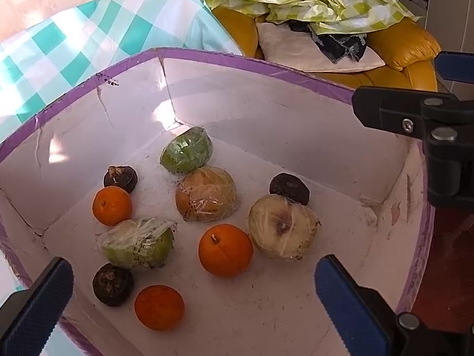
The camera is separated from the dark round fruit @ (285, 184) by 27.1 cm.
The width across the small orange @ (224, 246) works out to 4.4 cm.
